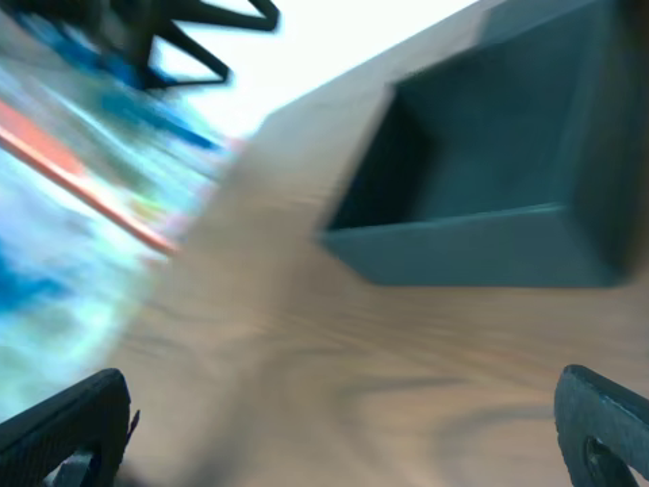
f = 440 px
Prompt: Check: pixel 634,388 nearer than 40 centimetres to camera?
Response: yes

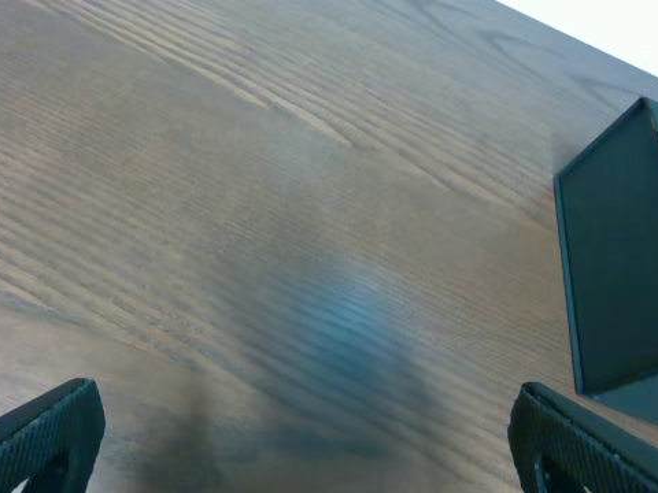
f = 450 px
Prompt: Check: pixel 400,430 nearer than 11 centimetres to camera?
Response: no

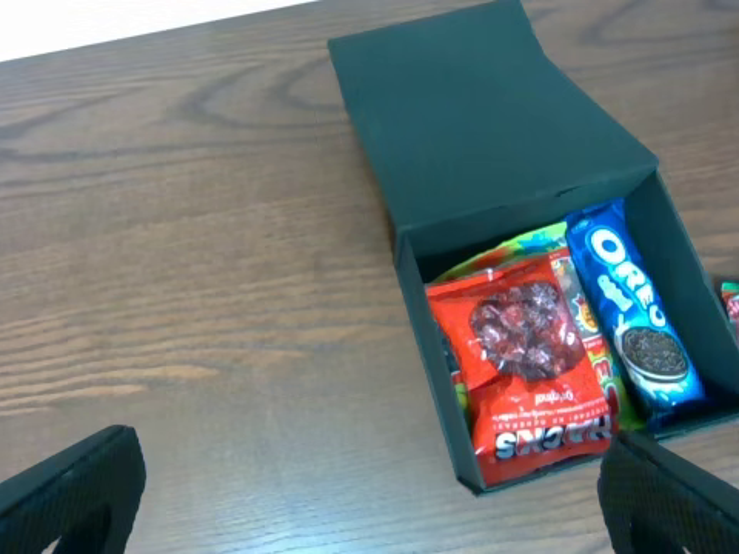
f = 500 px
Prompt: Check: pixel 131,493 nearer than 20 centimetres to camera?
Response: yes

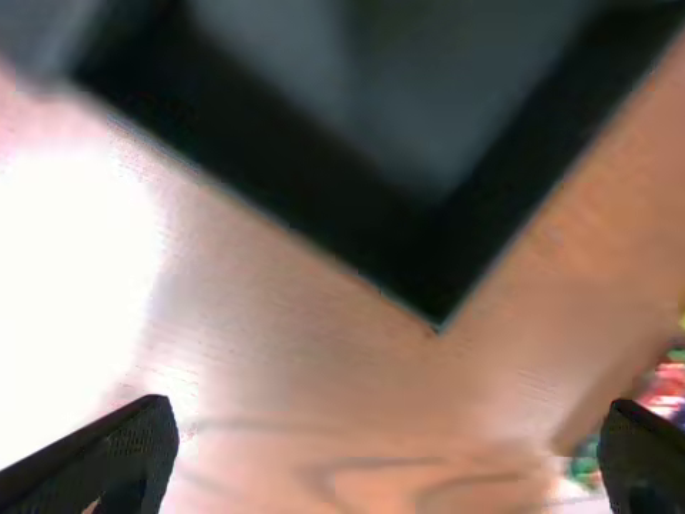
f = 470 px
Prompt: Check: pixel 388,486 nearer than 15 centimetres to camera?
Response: no

